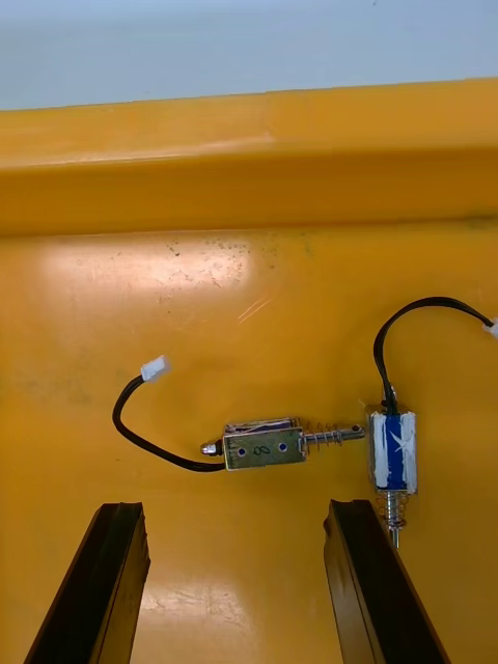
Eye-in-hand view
* **closer: the spot at pixel [313, 607] or the spot at pixel [114, 193]:** The spot at pixel [114, 193]
* **depth to the spot at pixel [461, 512]:** 16 centimeters
* **the spot at pixel [461, 519] depth value:** 16 centimeters
* **depth at the spot at pixel [240, 330]:** 16 centimeters
